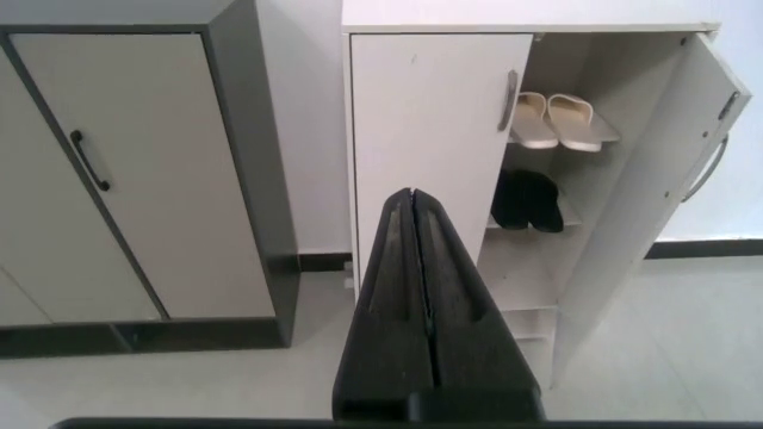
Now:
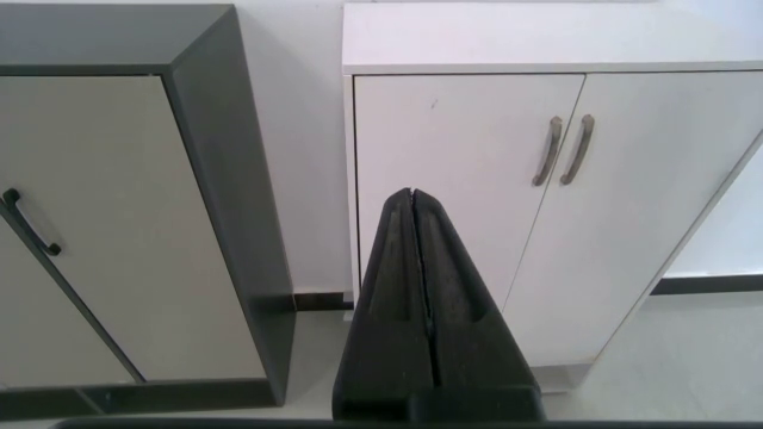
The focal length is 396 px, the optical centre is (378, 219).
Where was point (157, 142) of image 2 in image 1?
[195, 89]
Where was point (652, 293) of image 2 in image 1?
hidden
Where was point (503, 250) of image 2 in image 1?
[477, 193]
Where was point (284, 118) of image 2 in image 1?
[292, 88]
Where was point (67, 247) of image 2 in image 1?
[115, 185]
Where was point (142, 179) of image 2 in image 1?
[180, 122]
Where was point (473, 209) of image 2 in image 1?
[450, 153]
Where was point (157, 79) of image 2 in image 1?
[198, 36]
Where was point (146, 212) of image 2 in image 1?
[181, 152]
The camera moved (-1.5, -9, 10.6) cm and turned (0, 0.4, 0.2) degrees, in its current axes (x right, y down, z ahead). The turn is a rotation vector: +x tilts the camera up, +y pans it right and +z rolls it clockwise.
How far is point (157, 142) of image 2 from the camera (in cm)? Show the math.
Match in image 1: (195, 89)
Lens distortion: small
With the camera's turn undone = (195, 89) rotated by (0, -0.4, -0.2) degrees = (191, 89)
Parallax in y = 89 - 142 = -53 px
Pixels from centre = 89 - 219 = -130 px
Depth = (focal length × move down - pixels from centre × move ahead) / parallax = (396 × (-9) - (-130) × 10.6) / (-53) = (-3564 - (-1378)) / (-53) = -2186 / (-53) = 41.2 cm
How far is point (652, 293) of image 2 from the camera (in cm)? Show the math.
Match in image 1: hidden, so can't triangulate
Depth by eye ≈ 105.4 cm
